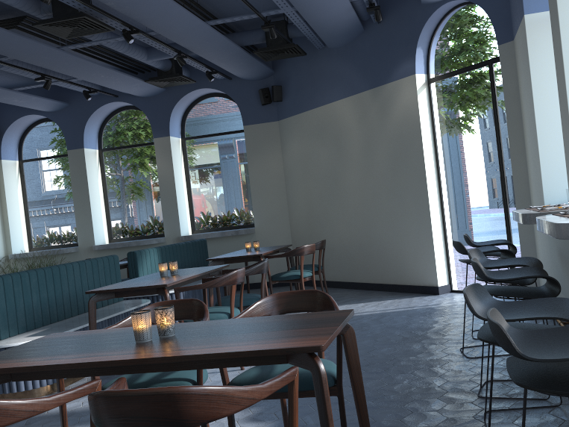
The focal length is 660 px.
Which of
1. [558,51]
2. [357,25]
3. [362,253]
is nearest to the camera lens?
[558,51]

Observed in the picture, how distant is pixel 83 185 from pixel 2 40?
4.47 m

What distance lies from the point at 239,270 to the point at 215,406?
3.54 metres

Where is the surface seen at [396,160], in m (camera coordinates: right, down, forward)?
(1.42, -0.68, 8.35)

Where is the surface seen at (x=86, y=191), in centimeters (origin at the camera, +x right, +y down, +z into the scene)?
(-342, -38, 1164)

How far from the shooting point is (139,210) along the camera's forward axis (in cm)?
1195

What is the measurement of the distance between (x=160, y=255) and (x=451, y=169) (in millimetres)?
3682

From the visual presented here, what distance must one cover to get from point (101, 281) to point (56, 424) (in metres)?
2.57

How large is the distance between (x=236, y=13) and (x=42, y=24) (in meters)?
2.77

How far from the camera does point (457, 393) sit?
3941 mm

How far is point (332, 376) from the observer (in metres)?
2.93

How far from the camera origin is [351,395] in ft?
13.7

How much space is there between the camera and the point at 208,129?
11.6 m

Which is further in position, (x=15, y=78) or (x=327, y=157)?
(x=15, y=78)

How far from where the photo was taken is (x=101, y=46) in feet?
31.3

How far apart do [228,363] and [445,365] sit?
104 inches

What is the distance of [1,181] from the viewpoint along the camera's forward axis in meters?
12.0

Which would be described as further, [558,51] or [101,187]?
[101,187]

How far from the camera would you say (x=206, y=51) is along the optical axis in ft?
28.3

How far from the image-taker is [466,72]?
7447mm

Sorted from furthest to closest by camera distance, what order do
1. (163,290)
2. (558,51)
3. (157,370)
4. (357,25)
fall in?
(357,25) → (163,290) → (558,51) → (157,370)

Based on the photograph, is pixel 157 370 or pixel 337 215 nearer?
pixel 157 370

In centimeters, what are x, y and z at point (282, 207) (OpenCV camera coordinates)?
(-3, -9, 1078)
